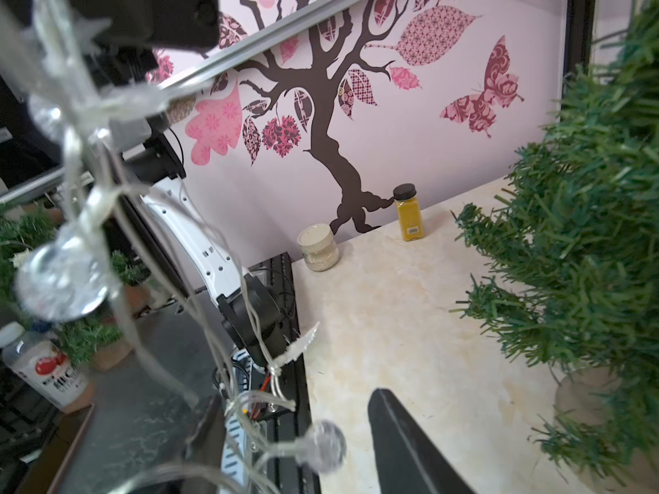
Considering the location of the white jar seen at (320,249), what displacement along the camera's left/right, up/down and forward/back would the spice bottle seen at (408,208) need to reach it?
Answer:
left 17.4 cm; down 7.7 cm; forward 4.3 cm
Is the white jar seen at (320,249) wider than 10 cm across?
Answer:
no
